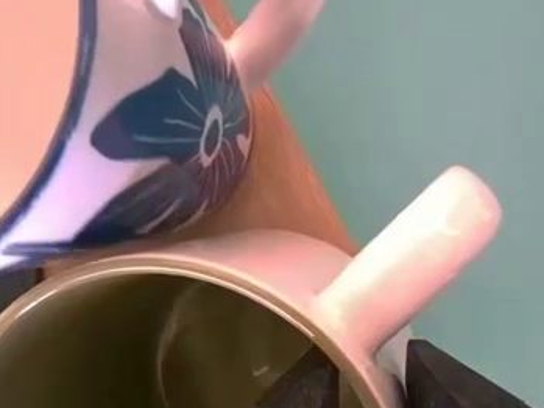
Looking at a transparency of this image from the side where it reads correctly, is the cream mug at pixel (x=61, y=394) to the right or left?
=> left
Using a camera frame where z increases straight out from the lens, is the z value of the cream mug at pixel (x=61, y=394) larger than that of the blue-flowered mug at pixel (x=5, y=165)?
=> yes
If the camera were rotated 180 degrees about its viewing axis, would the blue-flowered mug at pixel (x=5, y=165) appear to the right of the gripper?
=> yes
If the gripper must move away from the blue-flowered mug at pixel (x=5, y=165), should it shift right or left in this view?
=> right
